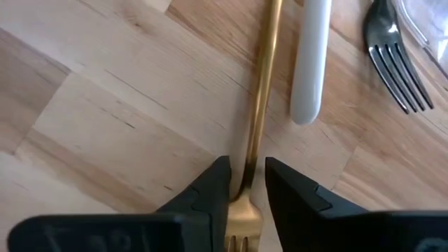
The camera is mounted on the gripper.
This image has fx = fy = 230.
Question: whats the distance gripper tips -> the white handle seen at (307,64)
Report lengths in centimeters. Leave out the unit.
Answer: 5.4

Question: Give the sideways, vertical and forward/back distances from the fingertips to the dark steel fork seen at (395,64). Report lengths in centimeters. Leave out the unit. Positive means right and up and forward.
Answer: 7.9, 4.4, 2.9

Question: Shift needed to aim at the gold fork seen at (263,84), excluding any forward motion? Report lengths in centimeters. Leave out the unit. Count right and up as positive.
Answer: 0.6, 3.6

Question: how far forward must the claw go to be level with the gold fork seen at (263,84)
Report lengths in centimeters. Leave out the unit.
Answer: 1.1

